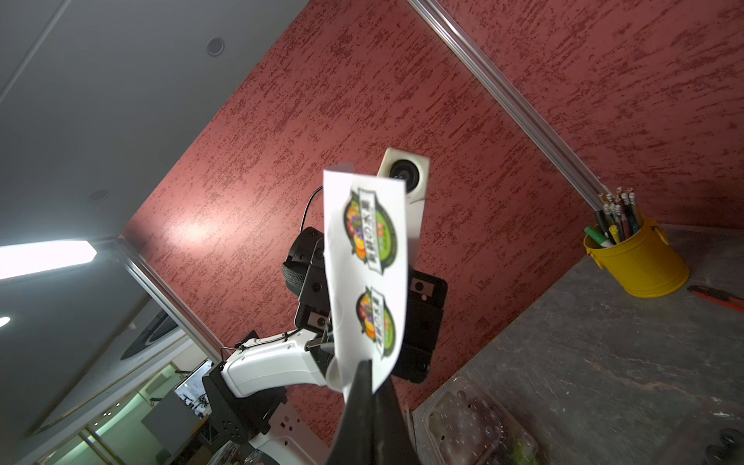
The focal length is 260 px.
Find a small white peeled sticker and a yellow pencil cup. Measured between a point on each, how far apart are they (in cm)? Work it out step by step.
Small white peeled sticker: pixel (365, 254), depth ≈ 8.1 cm
Yellow pencil cup: pixel (647, 267), depth ≈ 44.4 cm
Offset across the image ≈ 48.0 cm
Depth offset = 44.4 − 8.1 = 36.3 cm
Total distance = √(offset across the image² + depth offset²) = √(48.0² + 36.3²) = 60.2 cm
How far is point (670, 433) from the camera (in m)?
0.327
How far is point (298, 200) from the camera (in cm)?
72.9
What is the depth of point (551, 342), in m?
0.550
